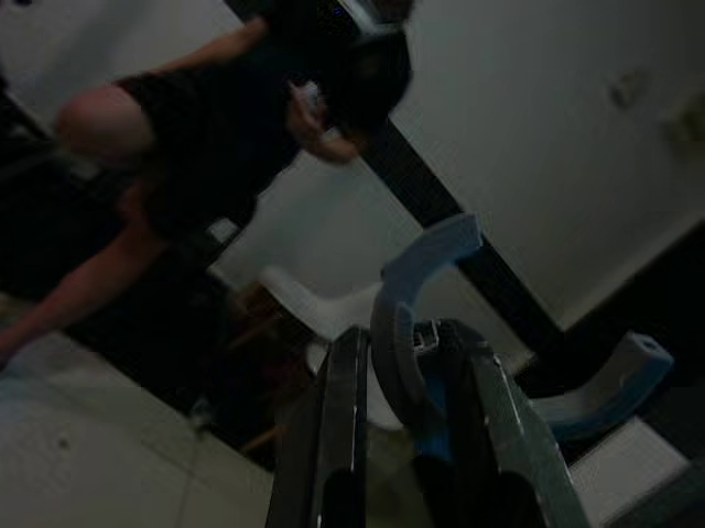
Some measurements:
depth of the point at column 147, row 468

about 37.0 inches

How far off is the point at column 286, row 61 from whoever took this picture?

about 38.0 inches

what depth is the point at column 28, row 405 at

about 33.8 inches

depth of the point at column 413, row 273

about 4.0 inches

From this vantage point, how far off is the point at column 335, row 403?

about 2.9 inches

Estimate how far from the lens the point at column 156, row 175 is.

about 37.5 inches

If I'm looking through this camera, how far away is the point at column 76, row 455?

about 33.5 inches

How far off is the point at column 147, row 468 from the point at column 76, row 455?

about 5.7 inches

